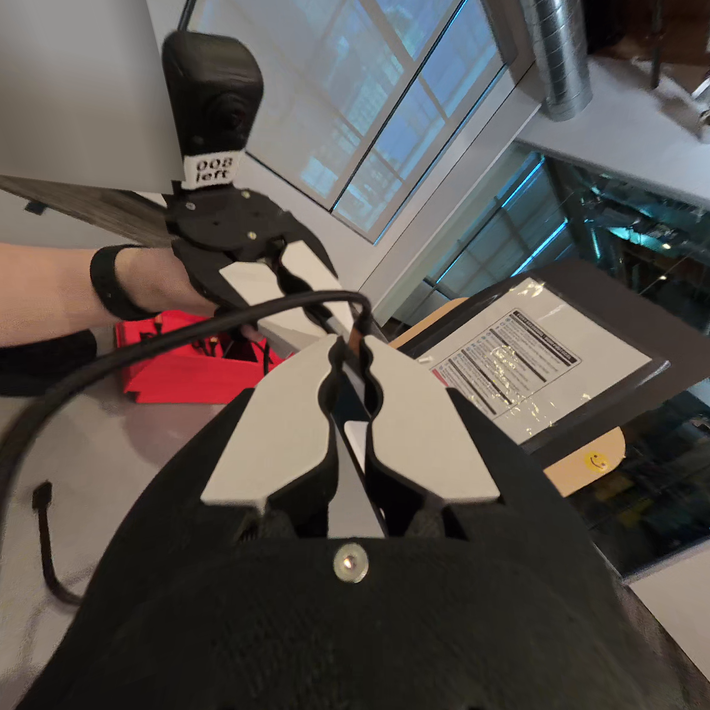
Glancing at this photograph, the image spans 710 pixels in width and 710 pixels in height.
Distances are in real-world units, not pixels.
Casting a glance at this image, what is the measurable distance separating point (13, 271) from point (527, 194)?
17.036ft

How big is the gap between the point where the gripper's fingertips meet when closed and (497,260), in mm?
5475

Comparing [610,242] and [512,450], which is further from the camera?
[610,242]

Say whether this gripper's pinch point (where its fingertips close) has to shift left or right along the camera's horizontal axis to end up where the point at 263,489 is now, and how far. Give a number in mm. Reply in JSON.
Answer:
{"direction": "left", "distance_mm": 19}

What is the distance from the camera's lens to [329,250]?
3350 mm

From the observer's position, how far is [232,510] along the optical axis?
0.204ft

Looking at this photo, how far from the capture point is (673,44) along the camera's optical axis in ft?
7.420

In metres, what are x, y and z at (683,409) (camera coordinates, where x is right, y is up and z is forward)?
(4.725, -0.780, 4.288)

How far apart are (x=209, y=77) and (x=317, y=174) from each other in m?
3.138

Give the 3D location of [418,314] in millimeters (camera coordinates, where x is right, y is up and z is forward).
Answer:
(1014, 642, 4764)

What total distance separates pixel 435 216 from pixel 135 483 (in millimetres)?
3626

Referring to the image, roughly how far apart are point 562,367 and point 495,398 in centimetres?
10.0

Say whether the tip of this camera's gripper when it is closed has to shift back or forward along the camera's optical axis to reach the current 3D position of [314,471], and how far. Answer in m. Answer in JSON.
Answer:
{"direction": "back", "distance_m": 0.075}

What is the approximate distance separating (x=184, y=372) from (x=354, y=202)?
3.257 metres

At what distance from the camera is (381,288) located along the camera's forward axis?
367.6 centimetres

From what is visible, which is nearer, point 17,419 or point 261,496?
point 261,496

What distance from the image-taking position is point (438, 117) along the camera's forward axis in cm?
294.4

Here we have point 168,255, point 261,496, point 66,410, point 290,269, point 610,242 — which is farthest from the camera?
point 610,242

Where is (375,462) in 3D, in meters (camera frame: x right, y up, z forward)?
(0.005, -0.026, 0.072)

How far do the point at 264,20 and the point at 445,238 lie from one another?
245.1cm

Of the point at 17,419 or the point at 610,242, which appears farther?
the point at 610,242

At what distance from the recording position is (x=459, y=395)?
93mm

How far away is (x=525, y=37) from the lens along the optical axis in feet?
8.817

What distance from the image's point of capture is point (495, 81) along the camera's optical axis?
9.379 ft

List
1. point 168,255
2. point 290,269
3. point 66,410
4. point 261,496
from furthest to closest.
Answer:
point 66,410, point 168,255, point 290,269, point 261,496

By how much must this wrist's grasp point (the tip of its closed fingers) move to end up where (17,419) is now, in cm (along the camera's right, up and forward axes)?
(-32.1, -6.9, 13.9)

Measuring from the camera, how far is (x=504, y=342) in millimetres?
477
